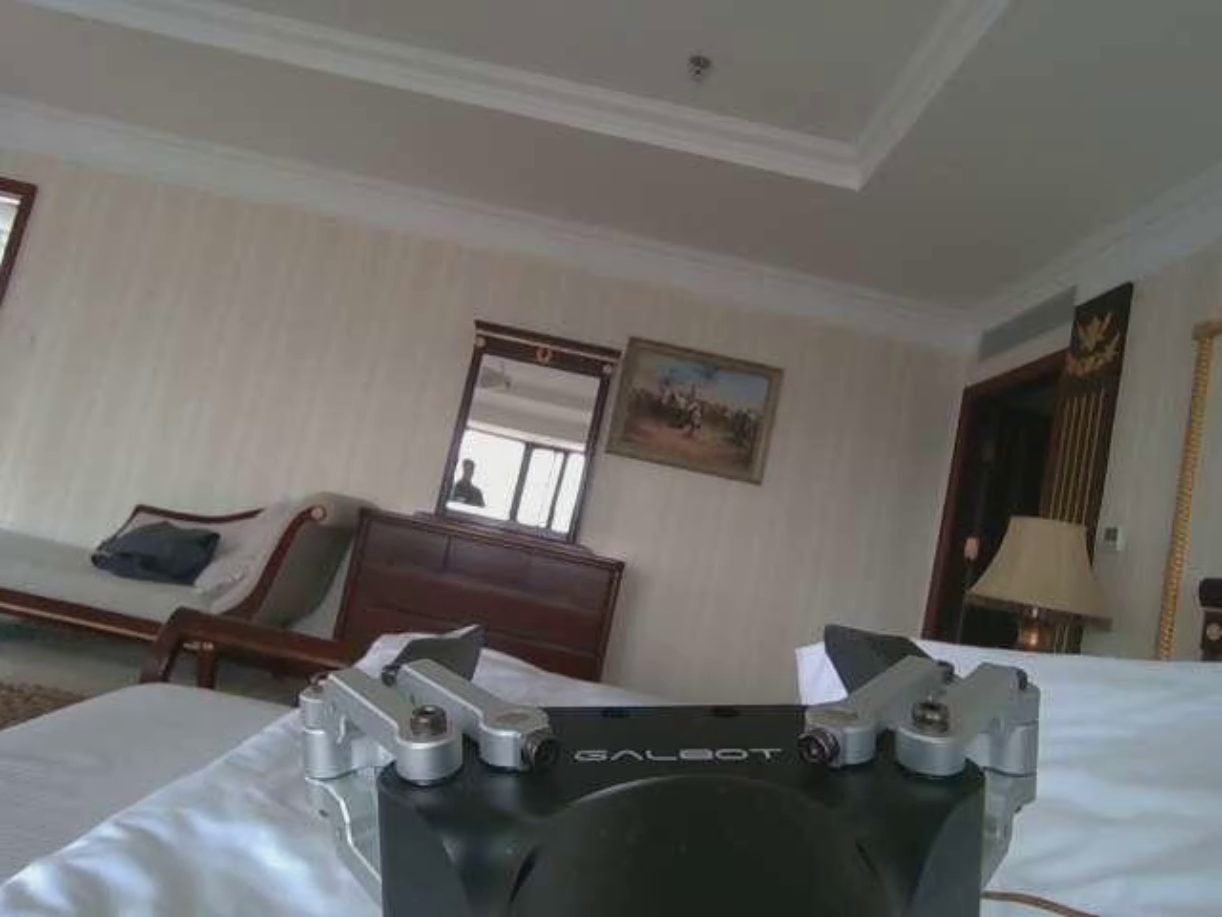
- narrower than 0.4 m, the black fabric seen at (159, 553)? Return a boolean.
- True
